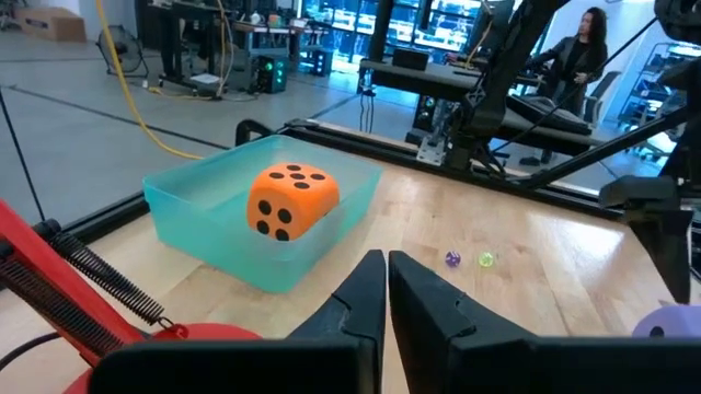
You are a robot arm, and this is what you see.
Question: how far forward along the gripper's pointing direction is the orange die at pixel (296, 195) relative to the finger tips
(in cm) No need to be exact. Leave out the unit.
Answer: 24

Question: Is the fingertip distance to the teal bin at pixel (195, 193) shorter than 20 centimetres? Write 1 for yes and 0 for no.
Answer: 0

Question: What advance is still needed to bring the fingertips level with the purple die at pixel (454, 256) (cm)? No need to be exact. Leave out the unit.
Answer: 29

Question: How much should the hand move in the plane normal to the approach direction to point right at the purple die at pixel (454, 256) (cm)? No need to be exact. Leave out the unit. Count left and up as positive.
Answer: [-11, -16]

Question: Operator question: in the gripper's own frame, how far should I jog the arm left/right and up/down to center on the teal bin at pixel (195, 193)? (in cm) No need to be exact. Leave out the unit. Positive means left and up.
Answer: [20, -8]

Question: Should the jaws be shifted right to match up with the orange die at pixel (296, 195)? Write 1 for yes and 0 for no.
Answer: 0

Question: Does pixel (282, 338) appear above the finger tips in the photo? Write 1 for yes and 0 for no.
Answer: 0

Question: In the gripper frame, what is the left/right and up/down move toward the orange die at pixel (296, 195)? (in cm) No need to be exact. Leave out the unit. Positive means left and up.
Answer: [7, -6]

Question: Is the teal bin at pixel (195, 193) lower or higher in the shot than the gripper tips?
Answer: higher

